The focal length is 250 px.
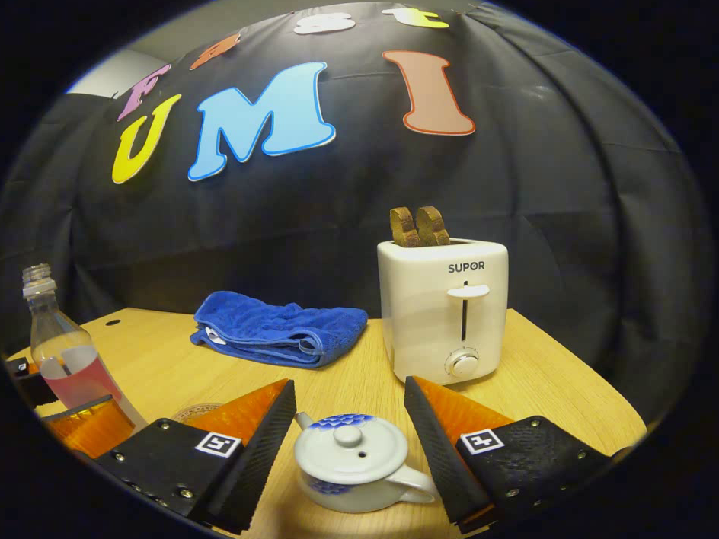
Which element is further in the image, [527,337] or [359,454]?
[527,337]

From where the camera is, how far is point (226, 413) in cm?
8.4

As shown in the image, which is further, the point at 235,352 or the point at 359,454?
the point at 235,352

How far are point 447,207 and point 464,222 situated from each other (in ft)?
0.15

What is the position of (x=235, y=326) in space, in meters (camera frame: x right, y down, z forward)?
(-0.207, 0.107, 0.363)

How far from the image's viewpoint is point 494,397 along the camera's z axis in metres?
0.18

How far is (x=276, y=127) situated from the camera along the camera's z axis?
1.239ft

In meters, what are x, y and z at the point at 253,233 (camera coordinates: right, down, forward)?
(-0.198, -0.078, 0.423)

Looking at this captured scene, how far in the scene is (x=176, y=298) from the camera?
0.47 metres

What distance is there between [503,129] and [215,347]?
713mm

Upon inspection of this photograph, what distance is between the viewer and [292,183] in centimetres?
40.4

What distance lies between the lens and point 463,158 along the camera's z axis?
394 millimetres

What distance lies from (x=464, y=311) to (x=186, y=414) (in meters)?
0.28

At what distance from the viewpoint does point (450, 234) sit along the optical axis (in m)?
0.42

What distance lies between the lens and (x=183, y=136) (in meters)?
0.39

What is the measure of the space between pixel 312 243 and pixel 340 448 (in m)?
0.38

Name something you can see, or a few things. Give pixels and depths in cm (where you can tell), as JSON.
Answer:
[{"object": "bottle", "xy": [59, 351]}, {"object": "coaster", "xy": [195, 412]}, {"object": "folded blue towel", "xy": [277, 327], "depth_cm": 34.8}, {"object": "white toaster", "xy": [443, 315], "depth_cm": 19.8}, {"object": "white teapot", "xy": [354, 467]}]

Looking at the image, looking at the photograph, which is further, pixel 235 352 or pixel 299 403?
pixel 235 352
